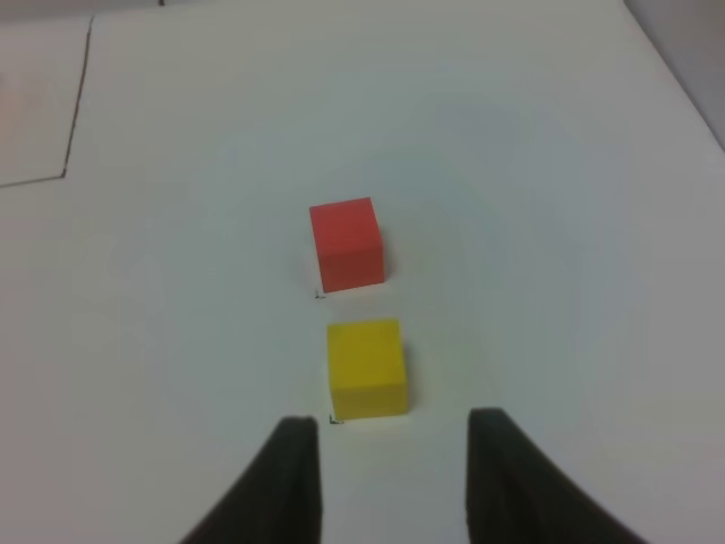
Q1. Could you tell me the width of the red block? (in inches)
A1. 1.6

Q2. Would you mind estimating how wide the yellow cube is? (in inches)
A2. 1.6

